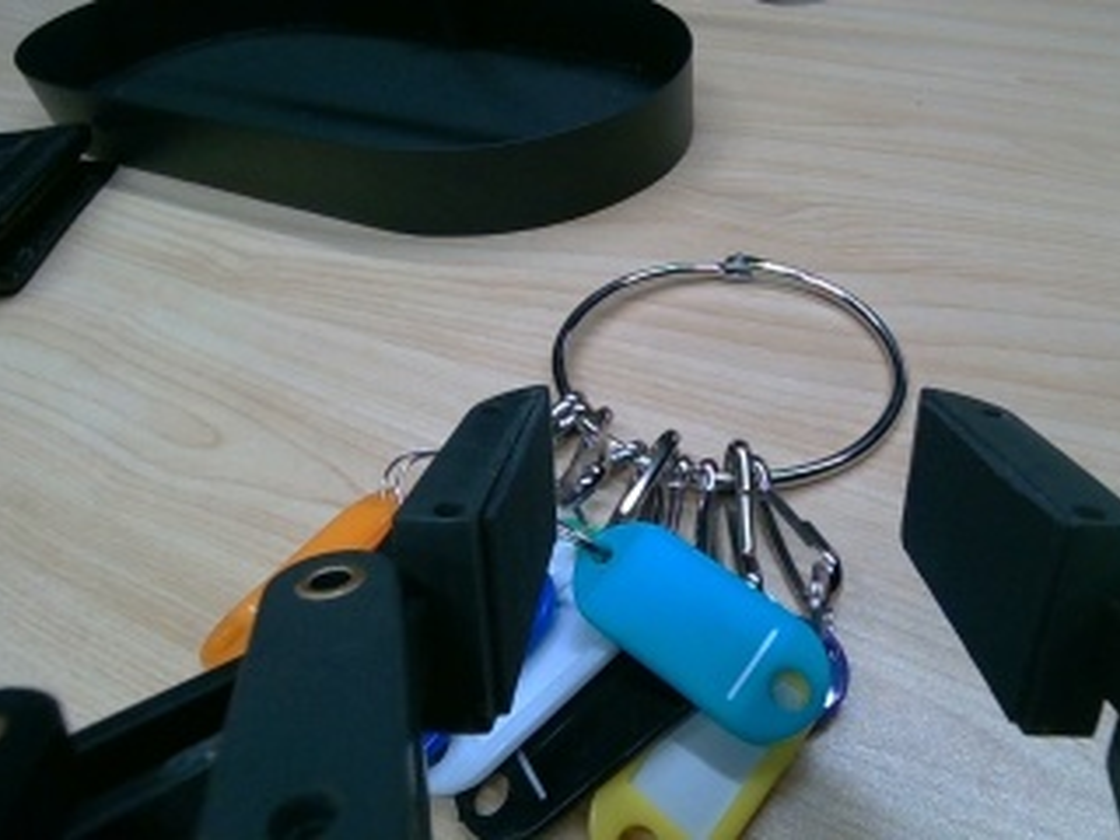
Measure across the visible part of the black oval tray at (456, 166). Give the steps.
Actual size ≈ 24.9 cm
Edge pixels: (50, 117), (691, 117)
Apparent size = 691 - 50 = 641 px
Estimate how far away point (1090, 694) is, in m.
0.076
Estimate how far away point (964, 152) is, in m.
0.276
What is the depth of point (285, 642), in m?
0.060
